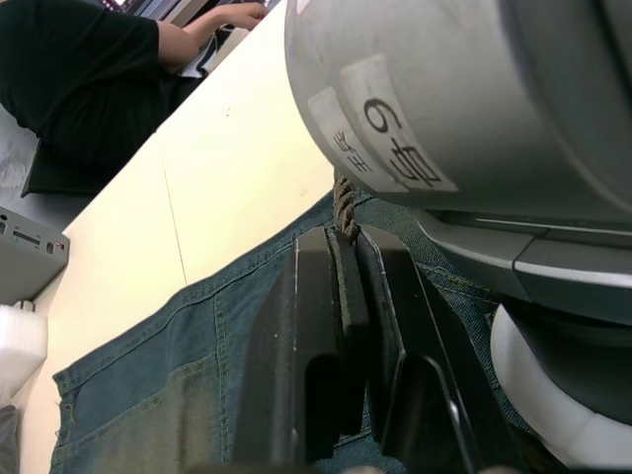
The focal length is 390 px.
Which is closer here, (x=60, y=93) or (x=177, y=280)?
(x=177, y=280)

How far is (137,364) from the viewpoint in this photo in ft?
1.205

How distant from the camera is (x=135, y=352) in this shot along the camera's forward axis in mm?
378

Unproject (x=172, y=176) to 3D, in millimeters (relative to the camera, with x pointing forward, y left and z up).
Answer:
(525, 191, 81)

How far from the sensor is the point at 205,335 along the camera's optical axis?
33.0cm

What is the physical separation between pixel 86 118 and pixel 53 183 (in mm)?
159

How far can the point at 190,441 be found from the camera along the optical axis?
0.287 metres

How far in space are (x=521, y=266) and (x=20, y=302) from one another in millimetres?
707

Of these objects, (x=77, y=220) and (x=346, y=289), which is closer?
(x=346, y=289)

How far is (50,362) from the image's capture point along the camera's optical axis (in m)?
0.483

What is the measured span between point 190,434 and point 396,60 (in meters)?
0.308

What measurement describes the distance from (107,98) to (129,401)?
0.748 metres

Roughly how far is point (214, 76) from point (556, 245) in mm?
611

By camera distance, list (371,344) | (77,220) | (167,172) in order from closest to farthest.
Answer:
(371,344) → (167,172) → (77,220)

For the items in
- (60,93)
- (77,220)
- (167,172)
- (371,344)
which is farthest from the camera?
(60,93)

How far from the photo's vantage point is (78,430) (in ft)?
1.231

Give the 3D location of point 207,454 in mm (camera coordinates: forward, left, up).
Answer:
(273, 75, -155)

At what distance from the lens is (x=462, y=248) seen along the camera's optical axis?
78 millimetres

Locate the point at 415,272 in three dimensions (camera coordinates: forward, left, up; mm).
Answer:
(73, -19, -7)

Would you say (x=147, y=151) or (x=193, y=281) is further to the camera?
(x=147, y=151)

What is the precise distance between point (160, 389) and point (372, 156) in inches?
13.01

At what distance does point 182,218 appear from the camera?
0.456m

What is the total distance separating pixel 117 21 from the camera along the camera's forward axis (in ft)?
2.886
